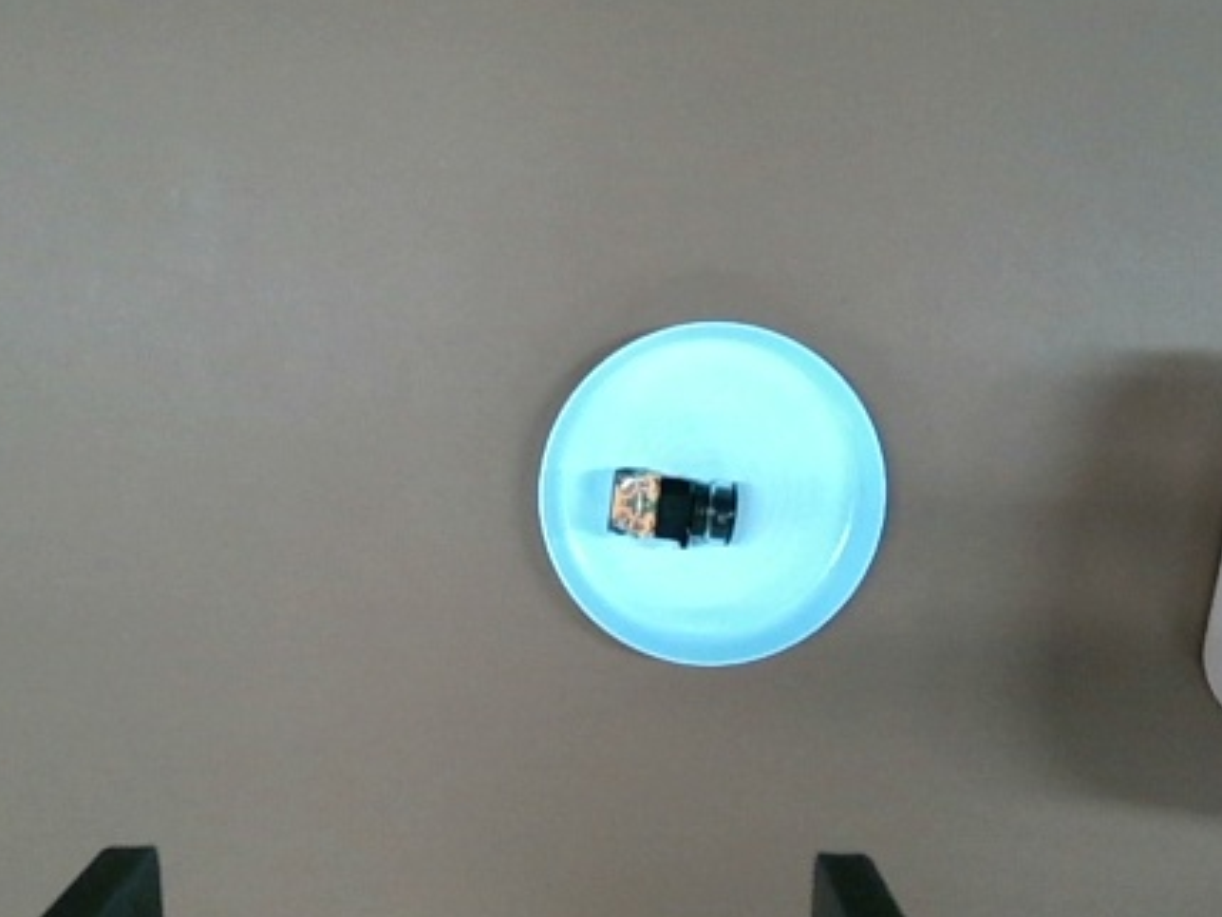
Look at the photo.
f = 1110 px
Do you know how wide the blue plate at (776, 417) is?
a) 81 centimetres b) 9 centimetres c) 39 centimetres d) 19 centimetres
d
